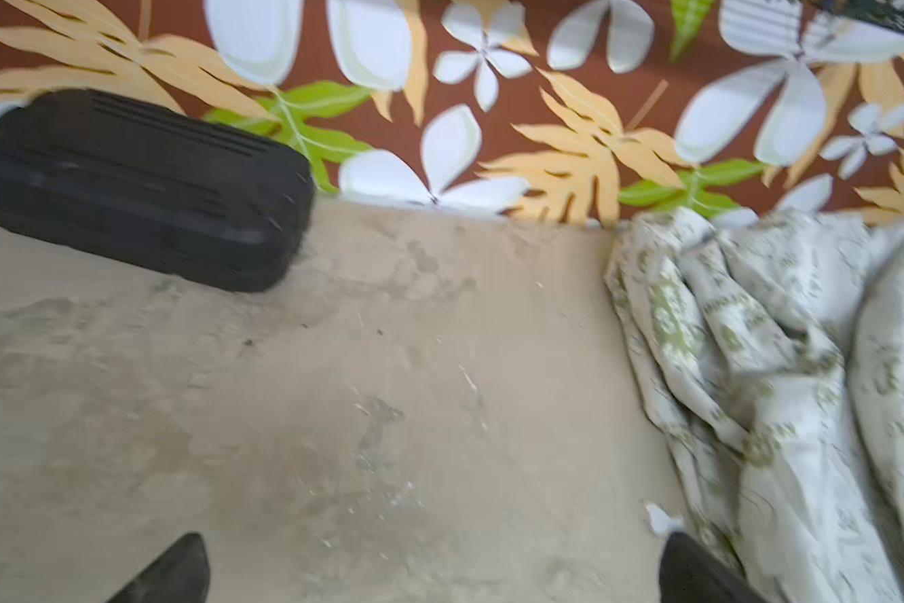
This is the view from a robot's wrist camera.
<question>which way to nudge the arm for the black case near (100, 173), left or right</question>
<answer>left</answer>
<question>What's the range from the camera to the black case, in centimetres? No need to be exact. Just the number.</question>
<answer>35</answer>
